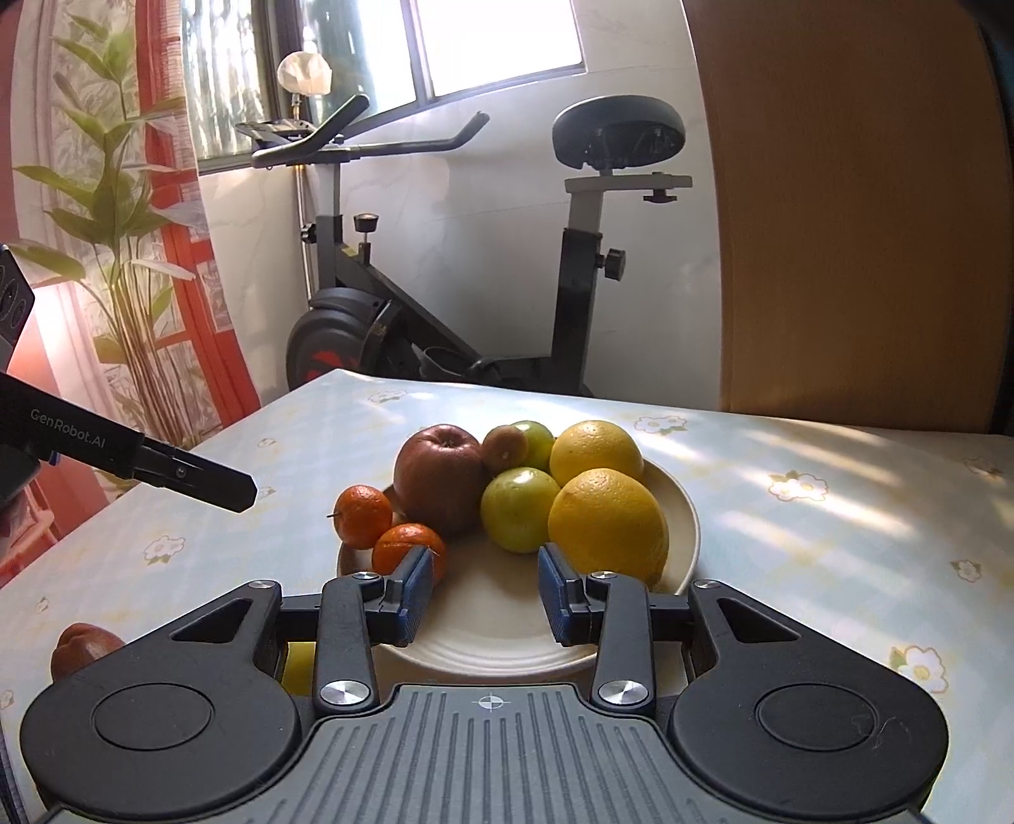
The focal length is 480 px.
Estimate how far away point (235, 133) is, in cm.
113.8
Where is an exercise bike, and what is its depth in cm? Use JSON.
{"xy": [360, 324], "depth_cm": 99.3}
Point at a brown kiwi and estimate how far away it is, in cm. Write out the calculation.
Position in the image: (505, 450)
Edges: (481, 456), (526, 439)
Size in the image = √((526 − 481)² + (456 − 439)²) = 48 px
Actual size ≈ 2.8 cm
Distance from the camera = focal length × actual size / size in the image = 480 × 2.8 / 48 = 28.0 cm
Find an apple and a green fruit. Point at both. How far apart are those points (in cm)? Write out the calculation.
Apple: at (442, 476), depth ≈ 26.3 cm
Green fruit: at (519, 499), depth ≈ 24.6 cm
Offset across the image ≈ 4.3 cm
Depth offset = 26.3 − 24.6 = 1.7 cm
Total distance = √(offset across the image² + depth offset²) = √(4.3² + 1.7²) = 4.6 cm
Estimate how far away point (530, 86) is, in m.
0.832
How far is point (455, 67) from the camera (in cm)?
100.3
